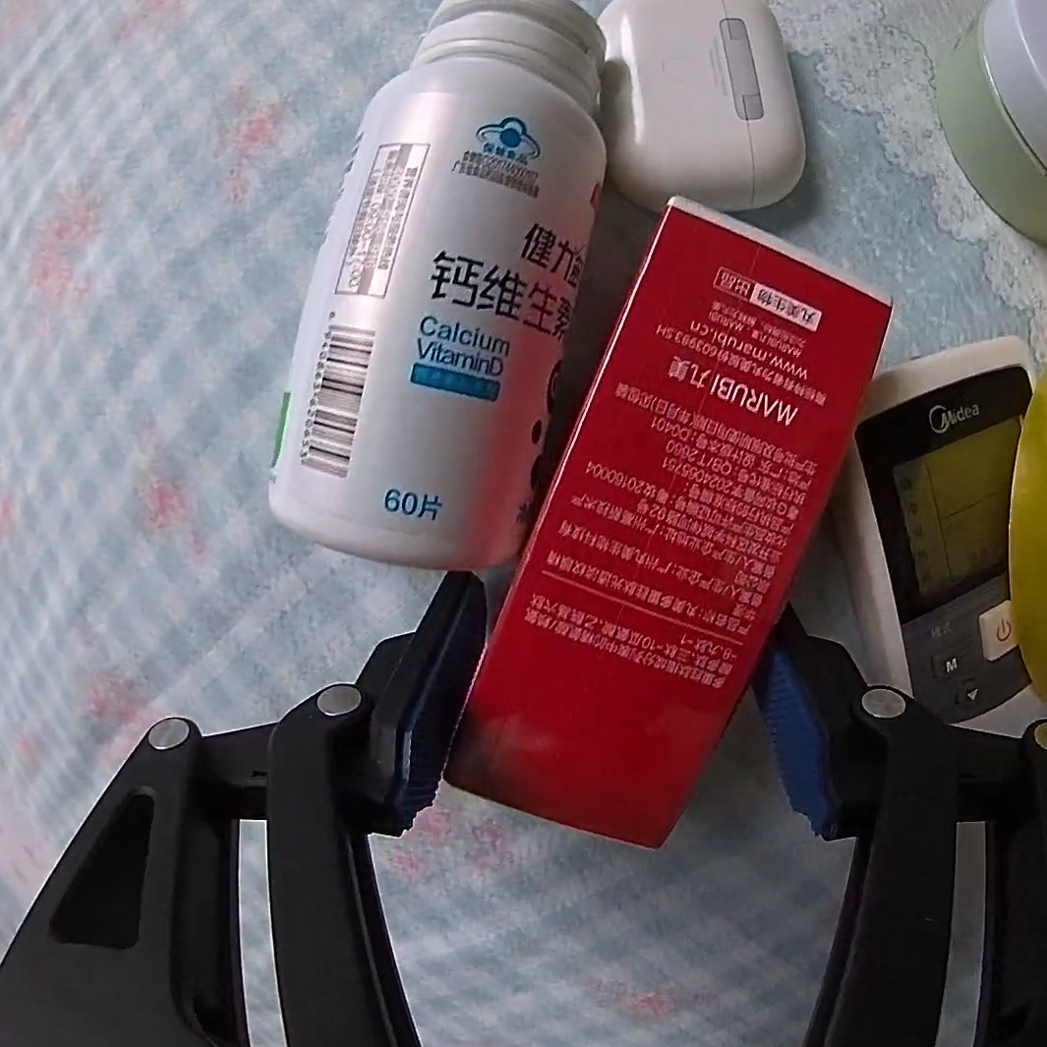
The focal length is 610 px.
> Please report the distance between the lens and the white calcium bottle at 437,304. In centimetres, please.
8.5 cm
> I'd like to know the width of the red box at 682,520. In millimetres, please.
40 mm
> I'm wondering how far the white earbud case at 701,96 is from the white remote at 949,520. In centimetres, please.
10.1 cm
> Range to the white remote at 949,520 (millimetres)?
111 mm
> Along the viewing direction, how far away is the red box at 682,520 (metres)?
0.089 m
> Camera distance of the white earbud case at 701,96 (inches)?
4.3 in
